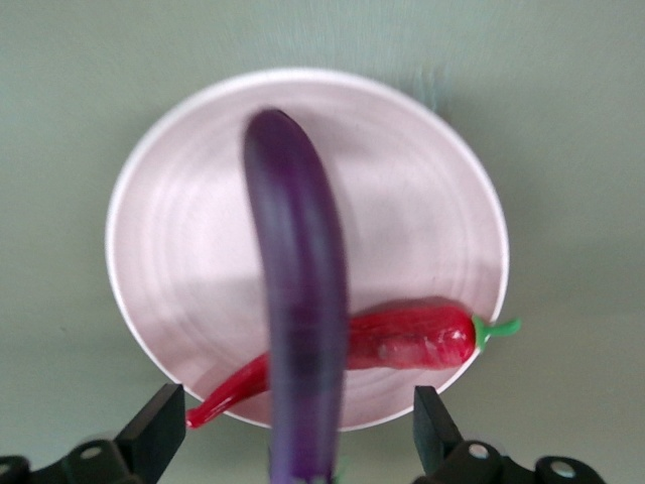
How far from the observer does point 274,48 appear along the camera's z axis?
17.8 cm

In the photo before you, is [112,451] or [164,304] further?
[164,304]

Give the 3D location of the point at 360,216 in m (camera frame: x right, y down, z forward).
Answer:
(0.018, -0.016, 0.202)

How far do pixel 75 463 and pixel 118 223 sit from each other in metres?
0.11

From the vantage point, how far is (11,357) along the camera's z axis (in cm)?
25.3

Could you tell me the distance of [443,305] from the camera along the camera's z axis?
0.21 metres

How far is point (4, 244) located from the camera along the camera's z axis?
22.1 cm

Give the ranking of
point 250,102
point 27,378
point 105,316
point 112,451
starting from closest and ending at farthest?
point 112,451, point 250,102, point 105,316, point 27,378

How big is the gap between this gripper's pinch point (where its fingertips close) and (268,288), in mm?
47

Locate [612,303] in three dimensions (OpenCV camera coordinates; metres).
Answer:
(0.165, 0.033, 0.222)

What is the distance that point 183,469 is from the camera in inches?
11.37

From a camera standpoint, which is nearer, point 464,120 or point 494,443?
point 464,120

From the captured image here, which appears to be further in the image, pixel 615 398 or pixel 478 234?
pixel 615 398

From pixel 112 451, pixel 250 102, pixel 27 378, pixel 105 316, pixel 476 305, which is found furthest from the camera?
pixel 27 378

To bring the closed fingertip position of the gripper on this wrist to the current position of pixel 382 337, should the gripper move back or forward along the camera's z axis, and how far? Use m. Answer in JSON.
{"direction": "forward", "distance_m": 0.040}

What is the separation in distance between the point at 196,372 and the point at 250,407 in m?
0.04

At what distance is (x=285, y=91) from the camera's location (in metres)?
0.17

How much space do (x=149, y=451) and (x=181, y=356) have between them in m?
0.11

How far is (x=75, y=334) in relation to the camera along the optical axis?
0.801ft

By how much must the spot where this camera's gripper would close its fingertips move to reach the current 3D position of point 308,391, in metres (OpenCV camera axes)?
(0.003, 0.005, 0.017)

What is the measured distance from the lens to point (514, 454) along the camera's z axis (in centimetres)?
27.0

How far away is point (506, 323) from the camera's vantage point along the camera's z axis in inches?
9.03

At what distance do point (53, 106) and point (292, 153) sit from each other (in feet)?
0.42

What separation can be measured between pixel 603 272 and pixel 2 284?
0.35 metres

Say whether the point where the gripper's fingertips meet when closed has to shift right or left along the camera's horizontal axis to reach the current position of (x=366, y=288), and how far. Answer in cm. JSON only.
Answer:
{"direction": "right", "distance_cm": 3.3}

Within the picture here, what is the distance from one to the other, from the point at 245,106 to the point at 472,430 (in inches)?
9.72

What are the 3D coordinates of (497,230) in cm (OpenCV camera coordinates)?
(7.9, -0.7, 18.0)
